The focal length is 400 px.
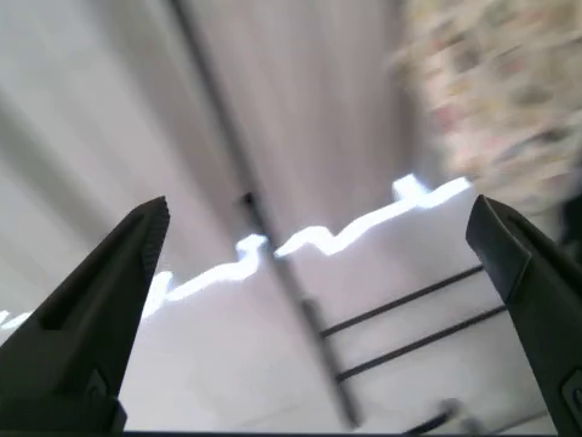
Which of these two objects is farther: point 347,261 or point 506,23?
point 347,261

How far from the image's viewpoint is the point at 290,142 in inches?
48.21

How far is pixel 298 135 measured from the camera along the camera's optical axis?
121.1 centimetres

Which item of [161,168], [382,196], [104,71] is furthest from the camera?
[382,196]

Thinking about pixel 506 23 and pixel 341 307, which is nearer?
pixel 506 23

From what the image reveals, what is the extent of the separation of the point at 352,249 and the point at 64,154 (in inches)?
37.35

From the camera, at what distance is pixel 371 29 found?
100.4 centimetres

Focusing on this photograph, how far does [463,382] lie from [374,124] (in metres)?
0.801

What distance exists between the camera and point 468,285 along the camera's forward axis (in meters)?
1.240

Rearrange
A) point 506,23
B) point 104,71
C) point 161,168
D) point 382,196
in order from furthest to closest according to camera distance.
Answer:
point 382,196 > point 161,168 > point 104,71 > point 506,23

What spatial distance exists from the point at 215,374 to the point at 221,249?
17.75 inches

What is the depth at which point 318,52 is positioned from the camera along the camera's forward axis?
1.022 metres

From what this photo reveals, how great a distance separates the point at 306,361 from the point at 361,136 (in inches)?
29.02

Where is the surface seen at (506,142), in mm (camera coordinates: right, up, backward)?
(357, 126, -652)

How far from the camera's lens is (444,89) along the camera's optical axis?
2.210 feet

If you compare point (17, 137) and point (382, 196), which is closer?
point (17, 137)

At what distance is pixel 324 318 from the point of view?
1279mm

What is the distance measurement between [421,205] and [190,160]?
0.828m

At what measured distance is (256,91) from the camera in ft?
3.499

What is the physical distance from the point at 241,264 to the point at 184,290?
23.3cm

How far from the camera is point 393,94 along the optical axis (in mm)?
1177

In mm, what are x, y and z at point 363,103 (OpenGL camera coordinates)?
(215, 342, -1178)

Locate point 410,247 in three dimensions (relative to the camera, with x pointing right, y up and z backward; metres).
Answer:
(0.413, -0.101, -1.362)
